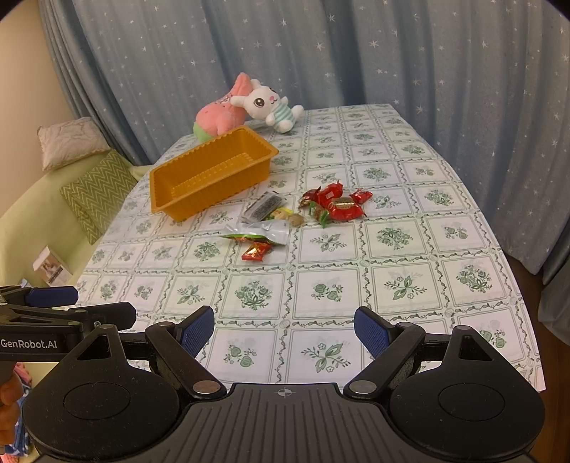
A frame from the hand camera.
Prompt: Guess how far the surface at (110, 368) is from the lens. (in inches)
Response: Close to 2.2 inches.

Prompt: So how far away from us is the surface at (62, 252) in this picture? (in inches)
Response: Looks like 42.1 inches.

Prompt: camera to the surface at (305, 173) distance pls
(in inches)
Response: 21.2 inches.

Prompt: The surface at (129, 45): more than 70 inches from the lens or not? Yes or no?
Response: No

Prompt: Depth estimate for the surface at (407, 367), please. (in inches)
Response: It's roughly 2.8 inches from the lens.

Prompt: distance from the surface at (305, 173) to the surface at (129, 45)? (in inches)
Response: Estimated: 47.2 inches.

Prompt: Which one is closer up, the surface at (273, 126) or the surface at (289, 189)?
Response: The surface at (289, 189) sits closer.

